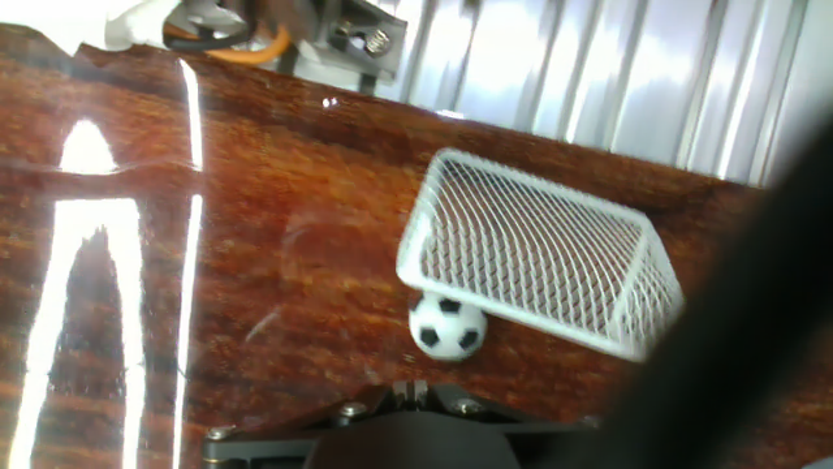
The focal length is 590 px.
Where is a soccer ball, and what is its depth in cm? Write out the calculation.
Position in the image: (447, 321)
Endpoints: (410, 318), (482, 341)
Size in pixels = √((482 - 410)² + (341 - 318)²) = 76 px
Real size ≈ 3.4 cm
Depth = focal length × real size / size in pixels = 590 × 3.4 / 76 = 26.4 cm
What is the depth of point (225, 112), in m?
0.281
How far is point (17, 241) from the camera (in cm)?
28.2
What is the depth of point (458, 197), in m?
0.286
